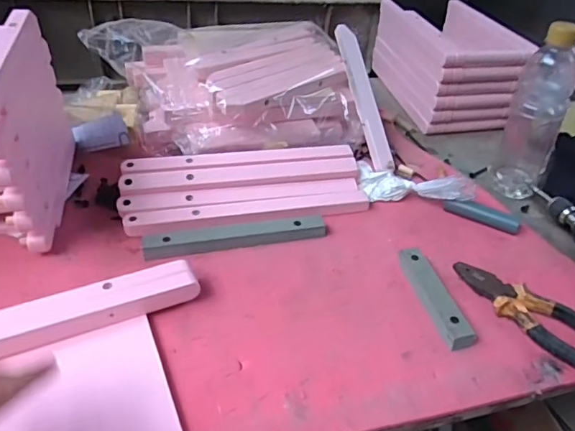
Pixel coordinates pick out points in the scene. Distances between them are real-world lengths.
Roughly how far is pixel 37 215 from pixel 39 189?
0.082ft

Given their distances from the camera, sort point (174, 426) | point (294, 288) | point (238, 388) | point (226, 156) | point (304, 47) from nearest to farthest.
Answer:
point (174, 426) < point (238, 388) < point (294, 288) < point (226, 156) < point (304, 47)

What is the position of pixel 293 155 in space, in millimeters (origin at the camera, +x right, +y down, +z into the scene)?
(7, -68, 549)

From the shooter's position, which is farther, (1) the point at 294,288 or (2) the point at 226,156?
(2) the point at 226,156

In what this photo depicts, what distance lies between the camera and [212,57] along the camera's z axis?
0.58 metres

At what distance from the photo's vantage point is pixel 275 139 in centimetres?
54.5

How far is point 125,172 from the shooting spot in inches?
19.93

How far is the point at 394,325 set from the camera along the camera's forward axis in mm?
402

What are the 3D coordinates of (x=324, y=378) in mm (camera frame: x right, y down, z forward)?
(28, 123, 363)

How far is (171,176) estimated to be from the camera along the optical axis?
506mm

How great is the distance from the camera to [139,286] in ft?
1.31

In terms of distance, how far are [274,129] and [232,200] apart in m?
0.10

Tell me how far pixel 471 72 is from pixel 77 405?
1.875 ft

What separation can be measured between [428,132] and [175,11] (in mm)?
459

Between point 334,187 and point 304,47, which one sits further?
point 304,47

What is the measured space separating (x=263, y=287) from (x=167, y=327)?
0.294 feet

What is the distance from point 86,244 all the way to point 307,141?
260 millimetres

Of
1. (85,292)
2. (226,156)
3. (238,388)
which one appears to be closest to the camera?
(238,388)

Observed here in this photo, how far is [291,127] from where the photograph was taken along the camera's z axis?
21.76 inches

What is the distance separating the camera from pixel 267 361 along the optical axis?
0.38 meters

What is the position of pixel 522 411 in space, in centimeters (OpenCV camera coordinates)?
(27.7, 23.1, 55.5)

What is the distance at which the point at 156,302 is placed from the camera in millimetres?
400

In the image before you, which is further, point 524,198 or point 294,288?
point 524,198
